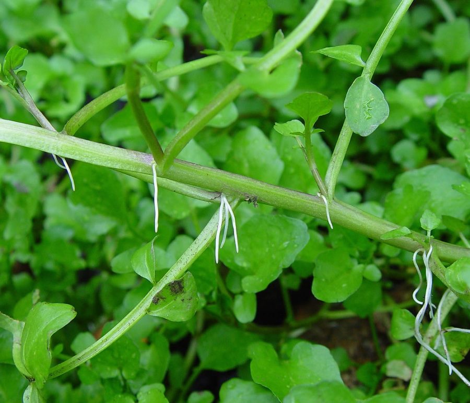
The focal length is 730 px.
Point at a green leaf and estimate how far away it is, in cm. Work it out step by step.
Position in the image: (292, 367)
Edges: (250, 367), (337, 366)
Span in pixels = √((337 - 250)² + (367 - 366)²) = 87 px
Physical span ≈ 2.7 cm
Depth = focal length · physical span / span in pixels = 730 · 2.7 / 87 = 22.7 cm
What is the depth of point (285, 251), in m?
0.23
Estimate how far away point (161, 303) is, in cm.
21.1
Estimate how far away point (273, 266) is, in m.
0.23
